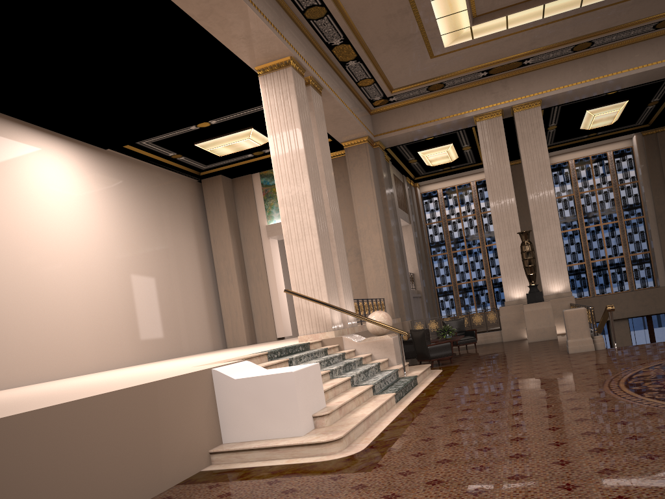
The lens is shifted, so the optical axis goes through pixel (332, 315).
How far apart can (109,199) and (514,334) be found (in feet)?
36.4

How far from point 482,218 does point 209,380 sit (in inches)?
757

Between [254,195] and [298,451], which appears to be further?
[254,195]

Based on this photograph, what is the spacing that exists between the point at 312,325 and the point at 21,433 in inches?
290

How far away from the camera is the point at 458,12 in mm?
12071

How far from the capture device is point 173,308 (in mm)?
15868

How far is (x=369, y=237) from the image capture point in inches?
645

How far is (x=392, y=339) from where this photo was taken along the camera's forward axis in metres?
10.4

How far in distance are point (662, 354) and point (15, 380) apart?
437 inches

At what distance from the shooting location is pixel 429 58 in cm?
1411

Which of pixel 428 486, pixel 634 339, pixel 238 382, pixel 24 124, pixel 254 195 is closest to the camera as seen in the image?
pixel 428 486

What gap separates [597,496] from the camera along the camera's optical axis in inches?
131

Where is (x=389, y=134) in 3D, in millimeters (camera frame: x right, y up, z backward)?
(1655, 5250, -16661)

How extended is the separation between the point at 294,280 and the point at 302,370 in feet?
16.7

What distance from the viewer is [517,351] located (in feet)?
41.3

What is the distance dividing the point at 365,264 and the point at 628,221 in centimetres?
1160

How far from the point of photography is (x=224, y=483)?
501 cm

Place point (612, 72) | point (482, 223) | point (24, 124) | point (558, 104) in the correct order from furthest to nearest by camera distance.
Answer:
point (482, 223) → point (558, 104) → point (612, 72) → point (24, 124)

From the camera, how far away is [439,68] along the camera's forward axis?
1479 centimetres

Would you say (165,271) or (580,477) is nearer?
(580,477)

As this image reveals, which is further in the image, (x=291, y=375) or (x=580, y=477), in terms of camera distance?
(x=291, y=375)

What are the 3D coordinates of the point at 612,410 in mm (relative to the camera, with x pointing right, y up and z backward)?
(2675, -907, -5461)

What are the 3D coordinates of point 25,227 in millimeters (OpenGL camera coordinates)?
(-6136, 1745, -11417)
